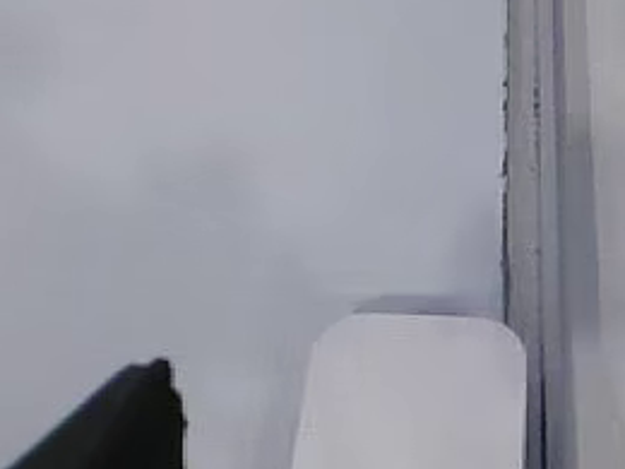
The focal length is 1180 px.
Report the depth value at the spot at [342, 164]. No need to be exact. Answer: Estimated at 0.40 m.
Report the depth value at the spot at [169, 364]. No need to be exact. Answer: Estimated at 0.37 m.
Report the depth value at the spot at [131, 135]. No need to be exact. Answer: Estimated at 0.42 m.
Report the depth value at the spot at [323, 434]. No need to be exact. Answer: Estimated at 0.33 m.
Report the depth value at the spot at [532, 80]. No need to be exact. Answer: Estimated at 0.40 m.
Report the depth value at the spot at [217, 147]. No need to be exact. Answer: Estimated at 0.41 m.
